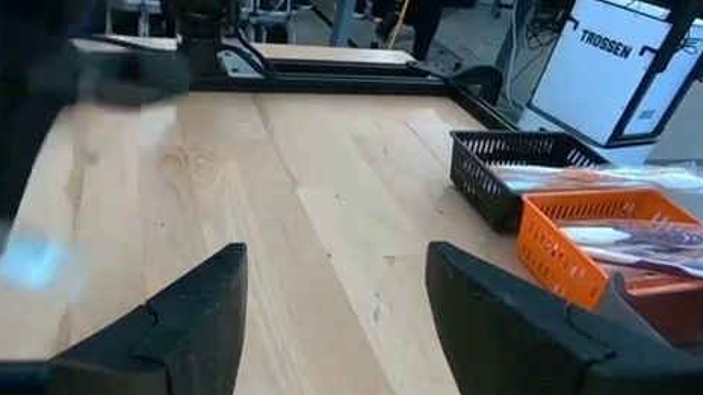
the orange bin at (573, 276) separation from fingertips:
32 centimeters
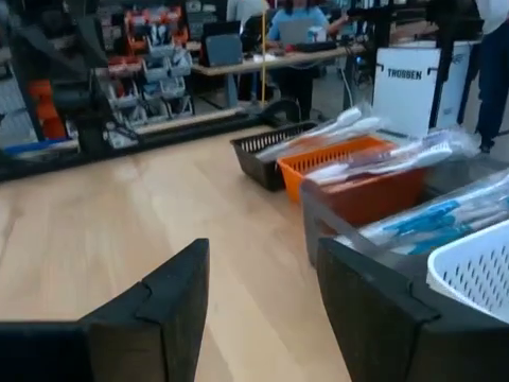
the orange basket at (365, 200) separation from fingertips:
30 centimeters
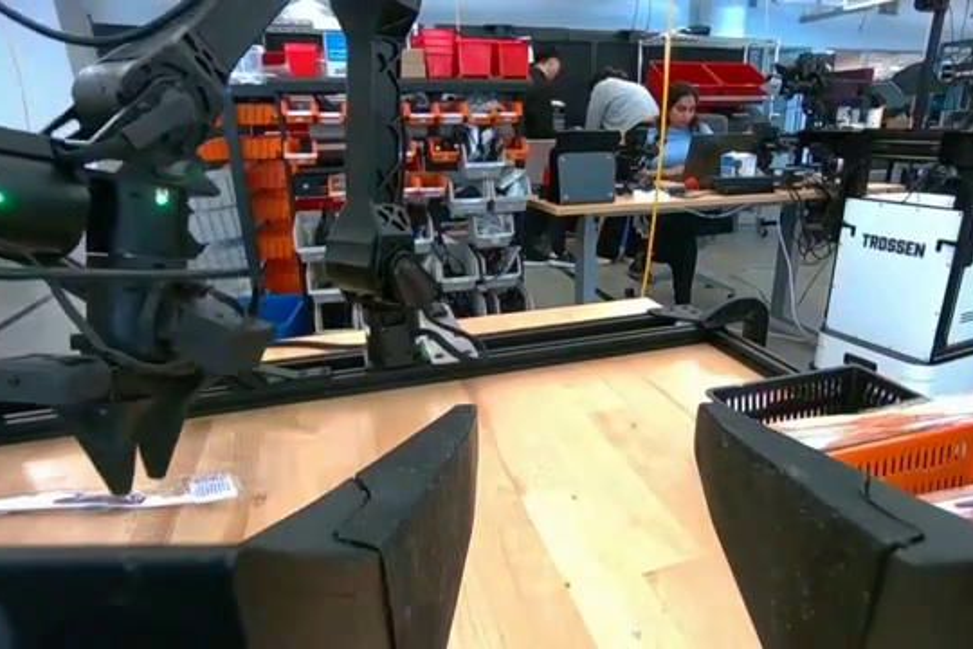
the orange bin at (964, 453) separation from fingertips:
41 centimeters
